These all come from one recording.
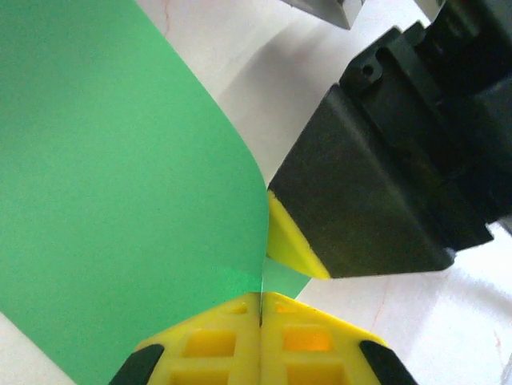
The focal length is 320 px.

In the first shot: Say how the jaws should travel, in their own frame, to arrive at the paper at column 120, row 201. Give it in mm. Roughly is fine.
Left by 54 millimeters / up by 16 millimeters / forward by 37 millimeters.
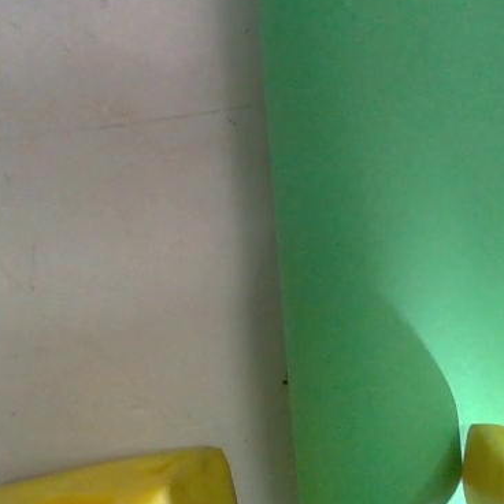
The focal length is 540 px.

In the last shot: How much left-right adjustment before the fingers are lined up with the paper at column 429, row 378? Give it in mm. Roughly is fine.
Right by 16 millimeters.
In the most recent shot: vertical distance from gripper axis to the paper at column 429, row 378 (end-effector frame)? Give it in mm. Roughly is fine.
Up by 15 millimeters.
